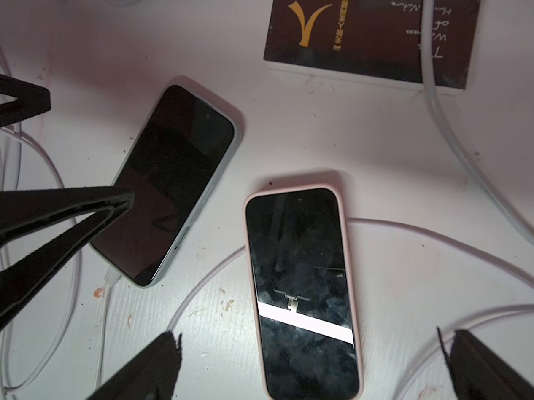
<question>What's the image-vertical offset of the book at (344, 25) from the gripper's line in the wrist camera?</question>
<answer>Aligning the fingers with the book at (344, 25), as seen in the wrist camera, takes a vertical move of 9.3 centimetres up.</answer>
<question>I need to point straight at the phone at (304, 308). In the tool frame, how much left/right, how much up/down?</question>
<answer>Aligning the claw with the phone at (304, 308) in the gripper frame takes 0.5 centimetres left and 8.0 centimetres down.</answer>
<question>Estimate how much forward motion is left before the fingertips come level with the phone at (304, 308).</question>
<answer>The approach-axis offset between the TCP and the phone at (304, 308) is 8.6 centimetres.</answer>
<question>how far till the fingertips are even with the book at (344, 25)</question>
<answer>Counting only the direction the gripper points, the book at (344, 25) is ahead of the jaw tips by 17.0 centimetres.</answer>
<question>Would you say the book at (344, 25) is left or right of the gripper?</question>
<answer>Relative to the end effector, the book at (344, 25) falls on the right.</answer>
